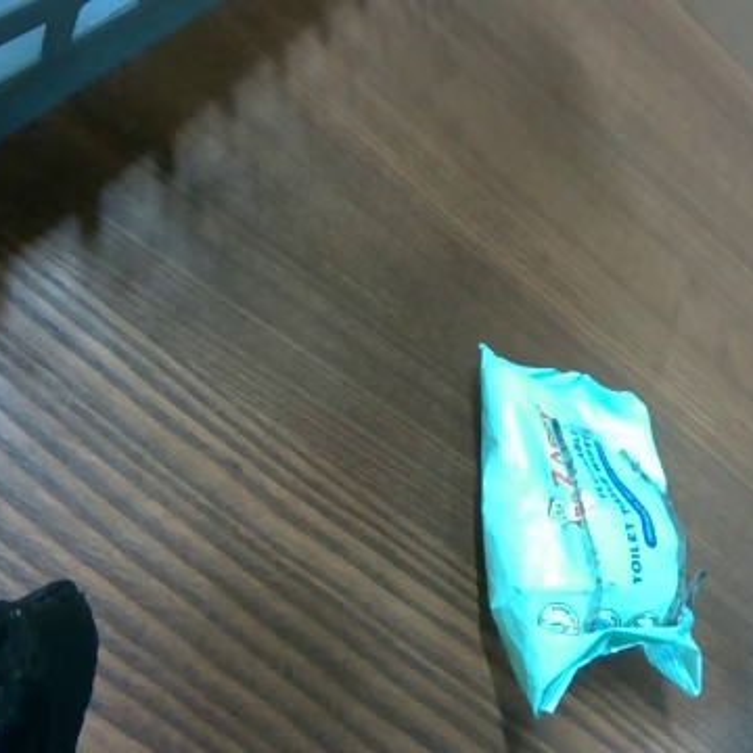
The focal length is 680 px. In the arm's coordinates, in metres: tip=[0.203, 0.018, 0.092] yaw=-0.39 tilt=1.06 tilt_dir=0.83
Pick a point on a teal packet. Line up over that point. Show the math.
Teal packet: at (586, 542)
Going straight down, the gripper lands at: (255, 677)
Gap right in the image: about 0.084 m
Gap up in the image: about 0.039 m
Image right, in the arm's axes = (cos(yaw), sin(yaw)) = (cos(-0.39), sin(-0.39)) = (0.925, -0.380)
Image up, in the arm's axes = (-sin(yaw), cos(yaw)) = (0.380, 0.925)
Move = gap right * image right + gap up * image up = 0.084 * (0.925, -0.380) + 0.039 * (0.380, 0.925) = (0.093, 0.004) m
Goal = tip + move = (0.203, 0.018) + (0.093, 0.004) = (0.296, 0.022) m
Distance to move = sqrt(0.093^2 + 0.004^2) = 0.093 m
Lined up before moving (within 0.02 m)? 0.093 >= 0.02, so no
